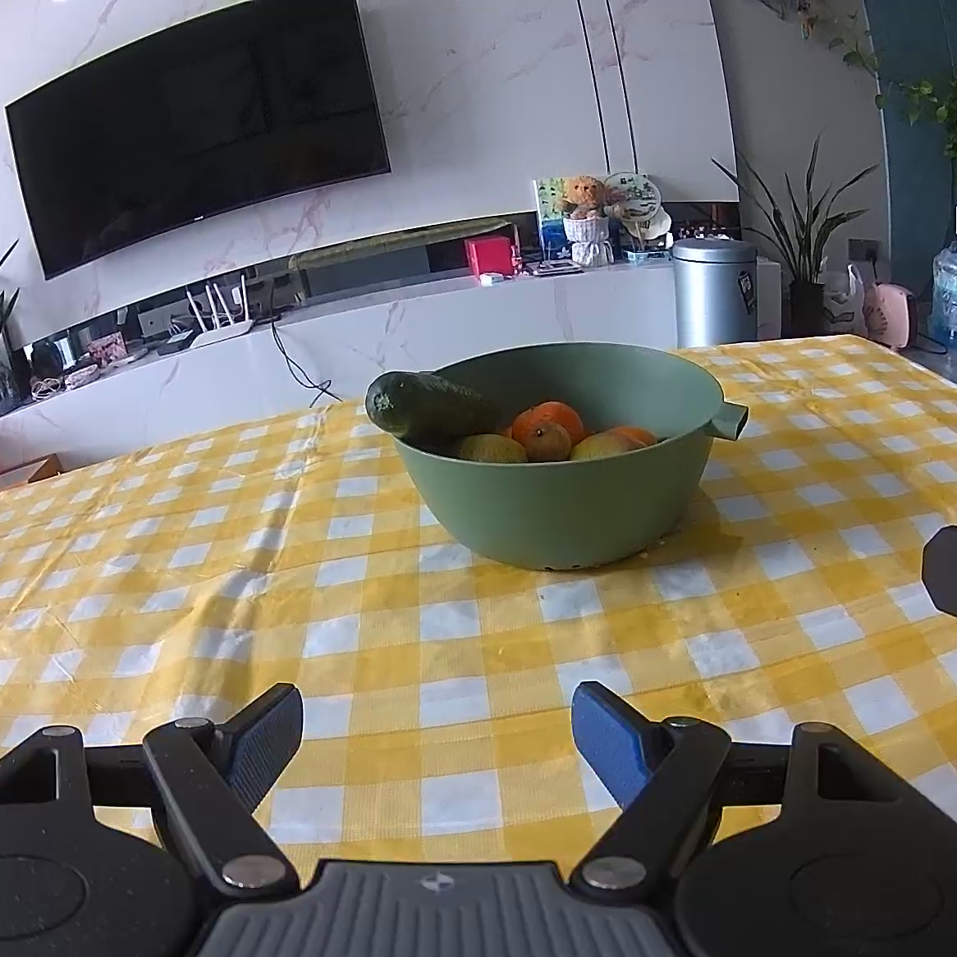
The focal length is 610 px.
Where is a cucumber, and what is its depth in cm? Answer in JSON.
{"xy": [408, 405], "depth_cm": 27.8}
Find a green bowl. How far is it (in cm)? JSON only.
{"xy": [590, 513], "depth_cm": 28.1}
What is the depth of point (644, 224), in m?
1.677
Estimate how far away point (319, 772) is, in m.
0.241
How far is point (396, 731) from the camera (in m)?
0.255
